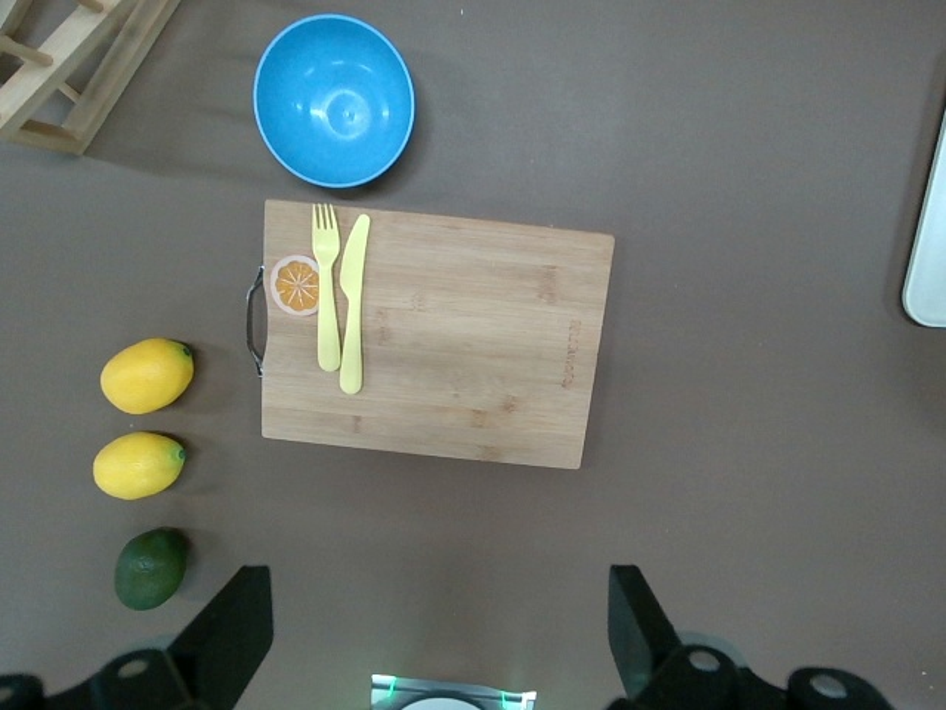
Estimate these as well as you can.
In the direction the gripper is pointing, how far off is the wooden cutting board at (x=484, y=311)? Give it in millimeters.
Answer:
397 mm
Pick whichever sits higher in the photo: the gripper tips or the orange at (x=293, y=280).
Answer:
The orange at (x=293, y=280)
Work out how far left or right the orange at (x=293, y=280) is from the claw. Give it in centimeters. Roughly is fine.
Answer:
16 cm left
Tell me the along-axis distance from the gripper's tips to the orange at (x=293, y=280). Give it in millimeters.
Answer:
385 mm
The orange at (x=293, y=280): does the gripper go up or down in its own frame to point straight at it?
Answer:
Up
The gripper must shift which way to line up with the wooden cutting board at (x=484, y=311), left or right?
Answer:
Right
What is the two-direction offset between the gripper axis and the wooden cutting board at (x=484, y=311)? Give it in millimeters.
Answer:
16 mm right, 76 mm up
